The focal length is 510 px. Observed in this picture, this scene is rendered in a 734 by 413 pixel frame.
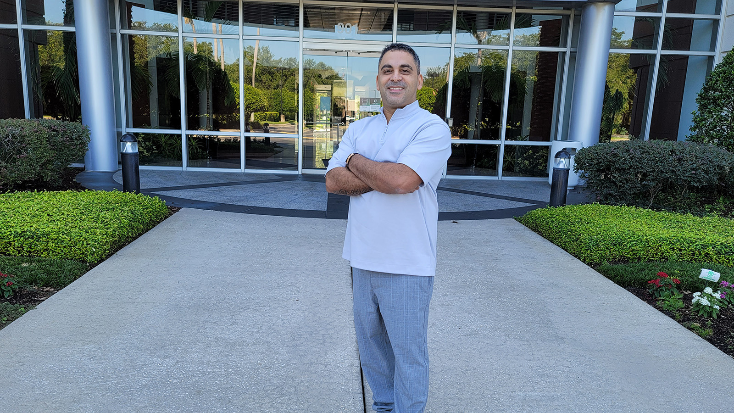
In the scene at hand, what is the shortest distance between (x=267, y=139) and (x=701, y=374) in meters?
10.00

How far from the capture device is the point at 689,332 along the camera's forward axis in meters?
3.56

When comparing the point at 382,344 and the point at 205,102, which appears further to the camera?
the point at 205,102

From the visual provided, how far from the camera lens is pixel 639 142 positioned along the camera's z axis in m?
7.06

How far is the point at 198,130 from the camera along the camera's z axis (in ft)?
37.9

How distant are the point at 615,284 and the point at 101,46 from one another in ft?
32.3

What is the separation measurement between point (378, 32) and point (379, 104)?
1.57 m

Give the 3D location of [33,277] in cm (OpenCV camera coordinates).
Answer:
(-268, 57, 413)

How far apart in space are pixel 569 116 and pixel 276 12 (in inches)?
271

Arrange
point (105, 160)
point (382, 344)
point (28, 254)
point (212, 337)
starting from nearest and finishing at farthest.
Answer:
point (382, 344), point (212, 337), point (28, 254), point (105, 160)

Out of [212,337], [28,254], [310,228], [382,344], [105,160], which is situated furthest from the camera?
[105,160]

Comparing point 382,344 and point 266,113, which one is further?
point 266,113

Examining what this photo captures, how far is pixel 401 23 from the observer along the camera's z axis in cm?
1131

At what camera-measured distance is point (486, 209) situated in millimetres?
7934

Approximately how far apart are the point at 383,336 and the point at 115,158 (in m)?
9.92

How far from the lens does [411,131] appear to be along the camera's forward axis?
213 cm

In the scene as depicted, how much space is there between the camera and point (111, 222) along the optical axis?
5.20 metres

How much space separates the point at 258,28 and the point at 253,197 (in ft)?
15.9

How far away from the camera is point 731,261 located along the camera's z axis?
5.12 m

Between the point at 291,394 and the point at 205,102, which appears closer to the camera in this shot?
the point at 291,394

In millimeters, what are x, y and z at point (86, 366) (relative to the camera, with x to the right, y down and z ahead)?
(-1551, 884, 2846)

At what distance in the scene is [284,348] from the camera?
10.2 feet

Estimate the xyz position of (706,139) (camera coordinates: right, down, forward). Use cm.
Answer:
(518, -102, 785)
